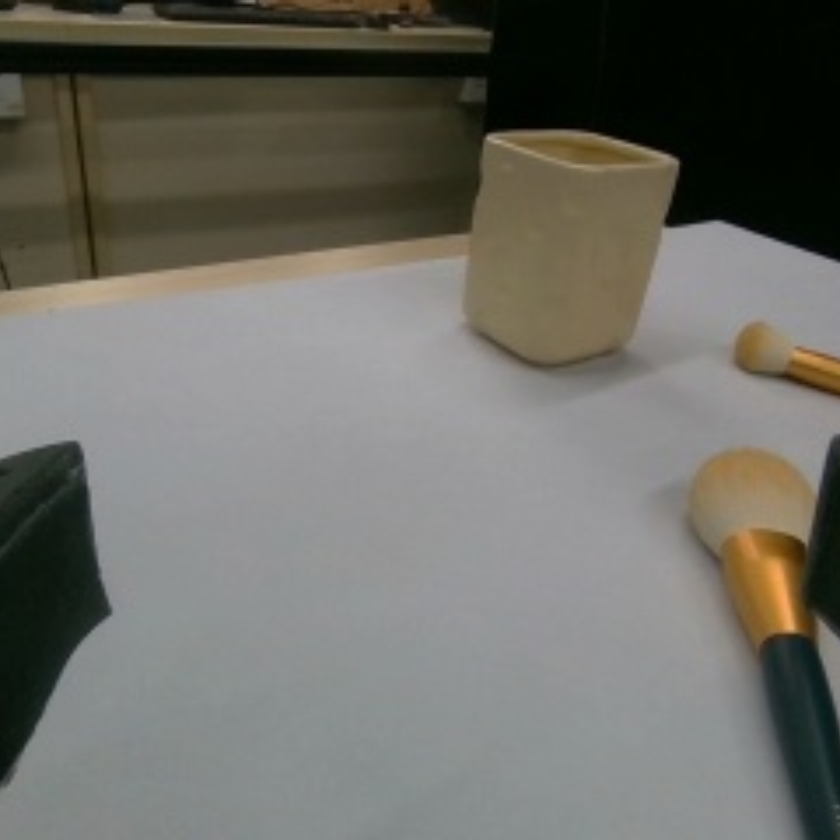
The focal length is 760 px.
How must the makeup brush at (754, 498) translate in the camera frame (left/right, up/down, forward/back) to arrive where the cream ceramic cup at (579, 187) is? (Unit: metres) Left by 0.039 m, up by 0.137 m, forward by 0.087 m.
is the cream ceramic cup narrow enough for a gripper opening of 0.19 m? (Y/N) Y.
